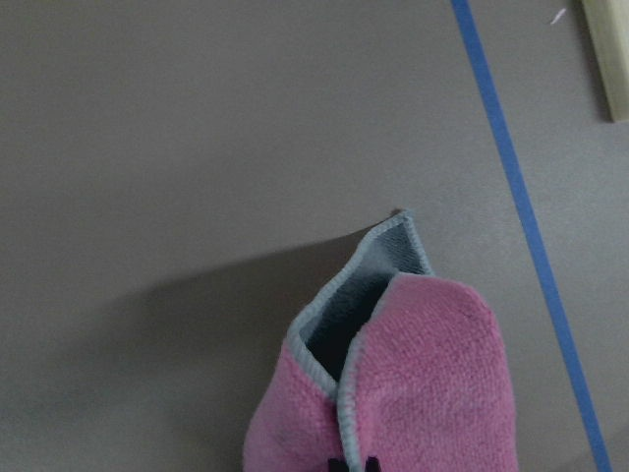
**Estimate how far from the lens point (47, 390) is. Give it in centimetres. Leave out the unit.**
21.1

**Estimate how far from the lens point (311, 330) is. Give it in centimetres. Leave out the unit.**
18.8

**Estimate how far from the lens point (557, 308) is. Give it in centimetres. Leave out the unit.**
27.6

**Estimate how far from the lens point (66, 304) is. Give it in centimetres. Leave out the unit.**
21.1

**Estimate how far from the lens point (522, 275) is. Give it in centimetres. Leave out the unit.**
26.9

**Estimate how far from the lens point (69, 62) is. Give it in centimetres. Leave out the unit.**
20.6

